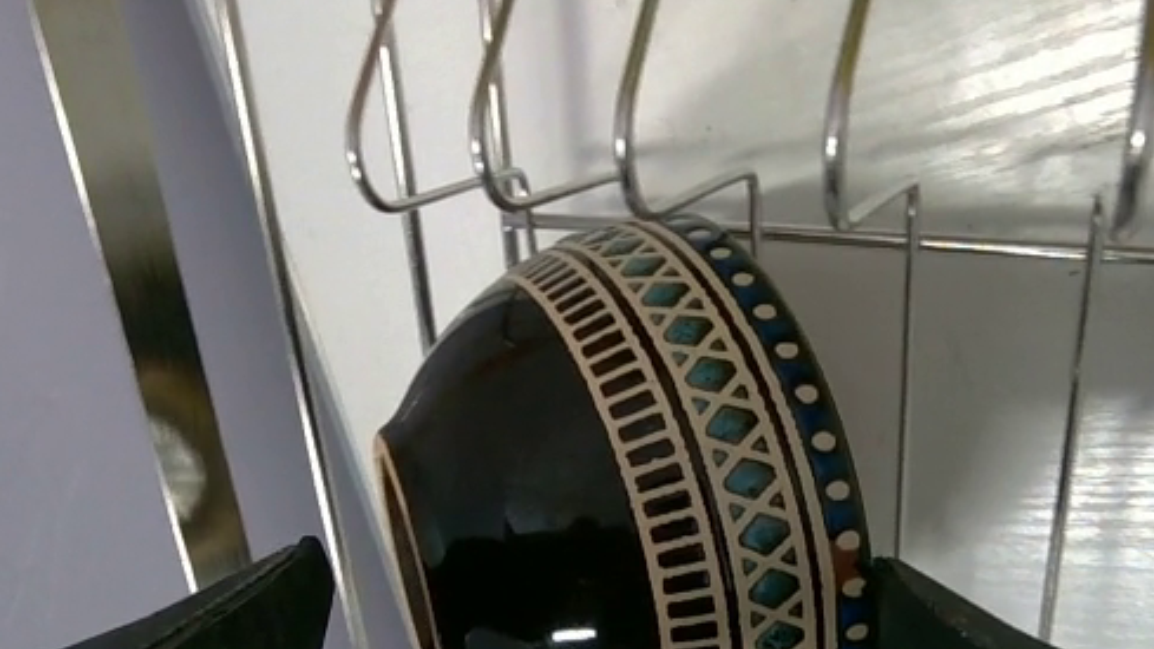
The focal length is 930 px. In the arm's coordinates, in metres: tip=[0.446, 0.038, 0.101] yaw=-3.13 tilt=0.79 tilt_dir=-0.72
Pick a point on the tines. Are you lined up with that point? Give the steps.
Tines: pixel (905, 366)
Going straight down, the gripper lands at: (594, 573)
Gap right in the image ≈ 0.014 m
Gap up in the image ≈ 0.018 m
Image right, in the arm's axes = (cos(yaw), sin(yaw)) = (cos(-3.13), sin(-3.13)) = (-1.000, -0.012)
Image up, in the arm's axes = (-sin(yaw), cos(yaw)) = (0.012, -1.000)
Move = gap right * image right + gap up * image up = 0.014 * (-1.000, -0.012) + 0.018 * (0.012, -1.000) = (-0.014, -0.018) m
Goal = tip + move = (0.446, 0.038) + (-0.014, -0.018) = (0.432, 0.020) m
Length of the move = sqrt((-0.014)^2 + (-0.018)^2) = 0.023 m
Lined up (within 0.02 m)? 0.023 >= 0.02, so no
